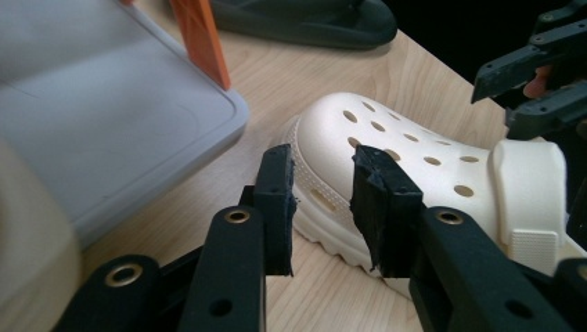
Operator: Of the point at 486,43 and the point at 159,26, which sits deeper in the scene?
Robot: point at 486,43
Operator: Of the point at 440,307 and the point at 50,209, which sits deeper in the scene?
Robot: point at 50,209
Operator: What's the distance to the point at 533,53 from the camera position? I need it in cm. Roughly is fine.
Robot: 19
